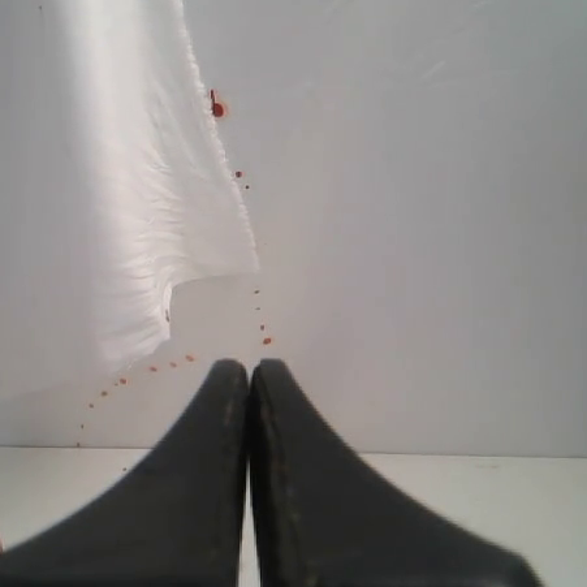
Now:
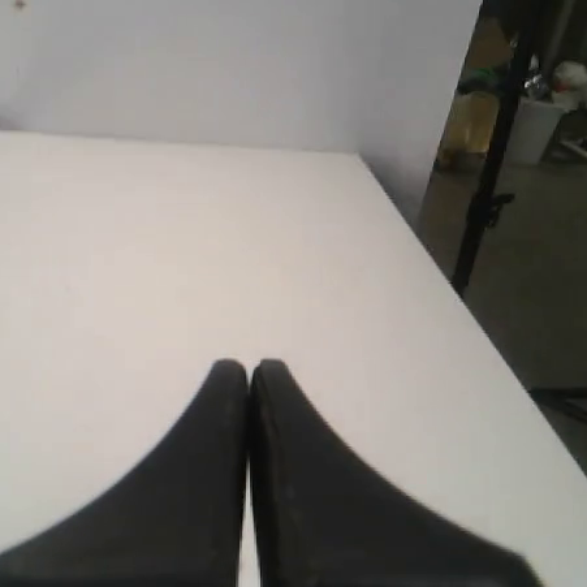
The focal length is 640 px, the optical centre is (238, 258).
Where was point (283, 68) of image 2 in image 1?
[538, 382]
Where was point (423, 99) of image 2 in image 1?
out of view
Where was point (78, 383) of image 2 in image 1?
out of view
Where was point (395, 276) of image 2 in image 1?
out of view
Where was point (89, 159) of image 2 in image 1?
hidden
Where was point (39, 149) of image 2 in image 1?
hidden
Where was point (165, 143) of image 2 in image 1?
[412, 456]
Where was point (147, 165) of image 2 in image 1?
hidden
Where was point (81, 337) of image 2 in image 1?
out of view
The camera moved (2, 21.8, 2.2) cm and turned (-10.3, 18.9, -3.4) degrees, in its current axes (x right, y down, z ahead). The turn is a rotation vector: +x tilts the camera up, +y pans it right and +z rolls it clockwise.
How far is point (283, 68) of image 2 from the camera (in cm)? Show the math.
In image 1: (538, 382)
Lens distortion: small
Without the rotation = (538, 382) rotated by (10.3, -18.9, 3.4) degrees = (301, 269)
Shift in y = 269 - 68 = 201 px
Pixels from centre = 269 - 258 = 11 px
Depth = (focal length * move down - pixels from centre * move ahead) / shift = (640 * 21.8 - 11 * 2.2) / 201 = (13952 - 24.2) / 201 = 13927.8 / 201 = 69.3 cm
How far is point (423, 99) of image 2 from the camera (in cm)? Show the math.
In image 1: out of view, so can't triangulate
Depth: about 74.0 cm
